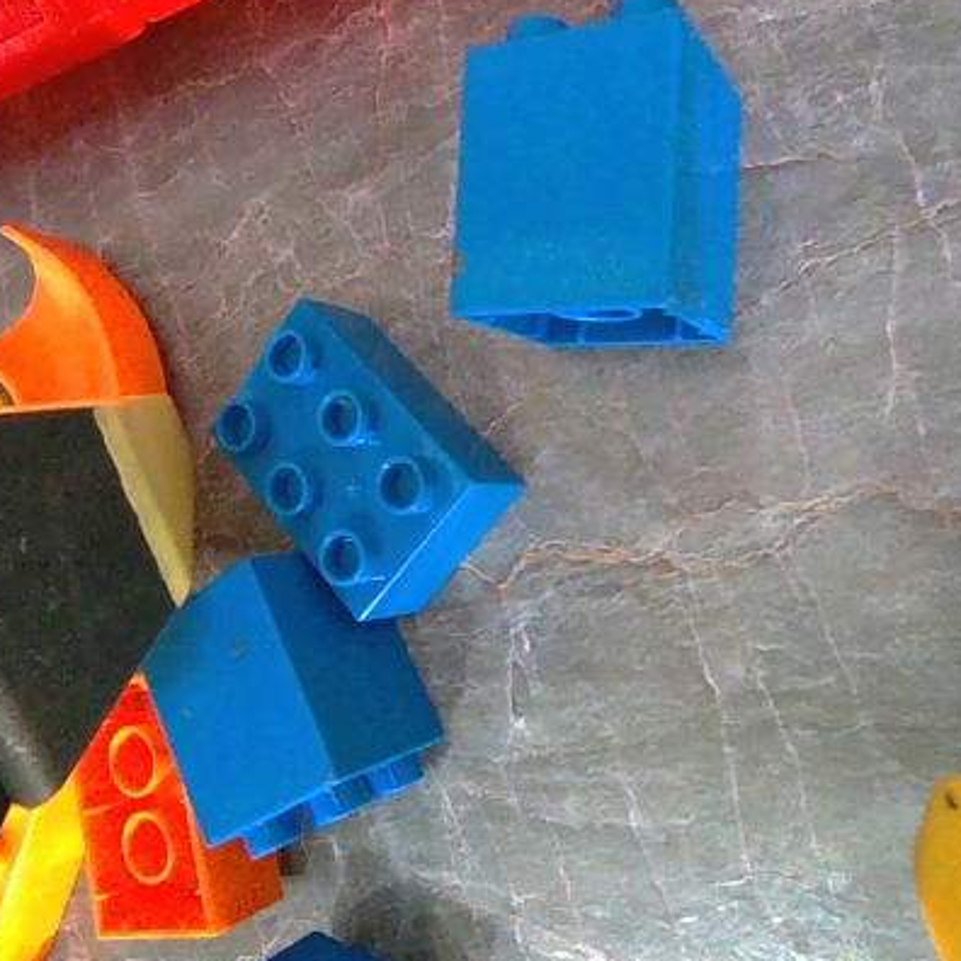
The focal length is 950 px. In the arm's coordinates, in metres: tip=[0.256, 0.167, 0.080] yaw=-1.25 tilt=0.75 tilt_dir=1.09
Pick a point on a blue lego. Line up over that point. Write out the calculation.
Blue lego: at (600, 127)
Spot straight below the gripper: (670, 712)
Error right in the image ≈ 0.004 m
Error up in the image ≈ 0.081 m
Image right, in the arm's axes = (cos(yaw), sin(yaw)) = (cos(-1.25), sin(-1.25)) = (0.315, -0.949)
Image up, in the arm's axes = (-sin(yaw), cos(yaw)) = (0.949, 0.315)
Move = error right × image right + error up × image up = 0.004 × (0.315, -0.949) + 0.081 × (0.949, 0.315) = (0.078, 0.022) m
Target = tip + move = (0.256, 0.167) + (0.078, 0.022) = (0.334, 0.189) m
Distance to move = √(0.078² + 0.022²) = 0.081 m
Lined up already (within 0.02 m)? 0.081 ≥ 0.02, so no
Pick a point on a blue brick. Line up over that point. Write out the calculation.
Blue brick: at (297, 714)
Spot straight below the gripper: (670, 712)
Error right in the image ≈ -0.048 m
Error up in the image ≈ 0.000 m
Image right, in the arm's axes = (cos(yaw), sin(yaw)) = (cos(-1.25), sin(-1.25)) = (0.315, -0.949)
Image up, in the arm's axes = (-sin(yaw), cos(yaw)) = (0.949, 0.315)
Move = error right × image right + error up × image up = -0.048 × (0.315, -0.949) + 0.000 × (0.949, 0.315) = (-0.015, 0.046) m
Target = tip + move = (0.256, 0.167) + (-0.015, 0.046) = (0.241, 0.213) m
Distance to move = √((-0.015)² + 0.046²) = 0.048 m
Lined up already (within 0.02 m)? 0.048 ≥ 0.02, so no
